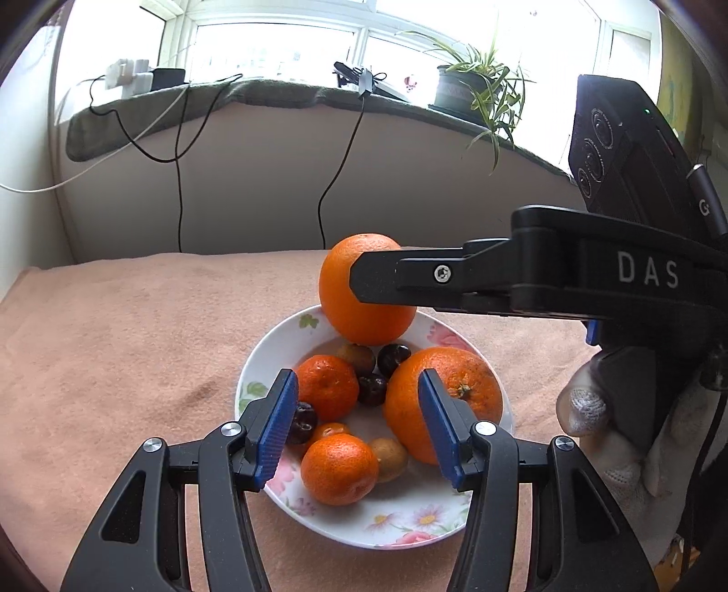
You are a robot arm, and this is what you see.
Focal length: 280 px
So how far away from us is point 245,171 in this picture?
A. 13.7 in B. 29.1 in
A

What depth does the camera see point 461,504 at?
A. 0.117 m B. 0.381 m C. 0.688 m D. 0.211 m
A

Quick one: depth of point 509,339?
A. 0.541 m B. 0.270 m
B

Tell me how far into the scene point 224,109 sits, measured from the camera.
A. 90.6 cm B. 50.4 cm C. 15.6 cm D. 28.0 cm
D

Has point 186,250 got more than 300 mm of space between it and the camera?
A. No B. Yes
B

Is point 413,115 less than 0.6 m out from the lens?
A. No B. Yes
B

